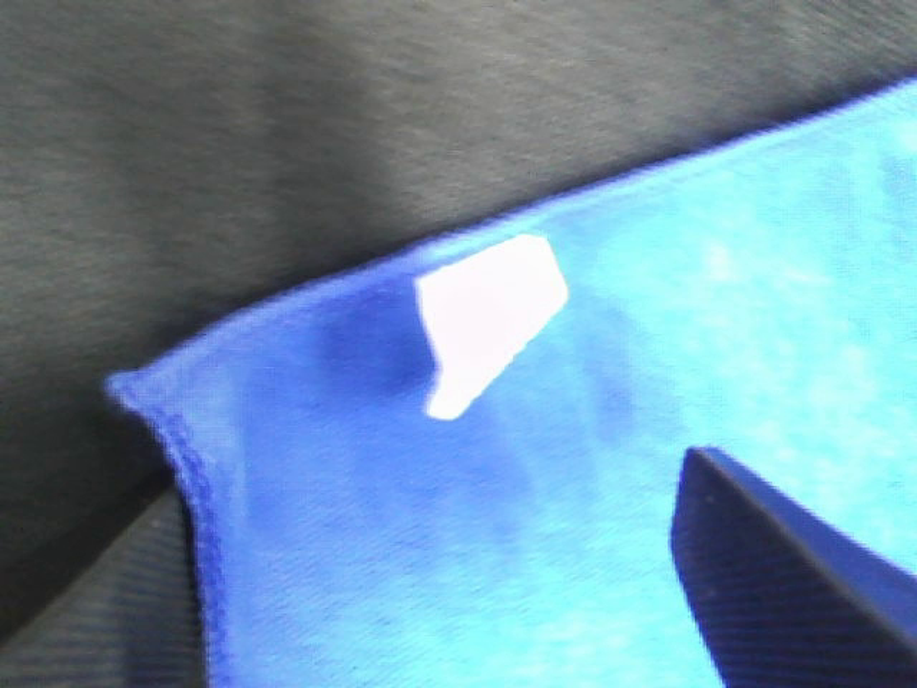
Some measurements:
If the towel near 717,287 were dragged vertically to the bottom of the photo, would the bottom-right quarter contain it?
yes
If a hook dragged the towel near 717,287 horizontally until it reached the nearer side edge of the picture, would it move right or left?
right
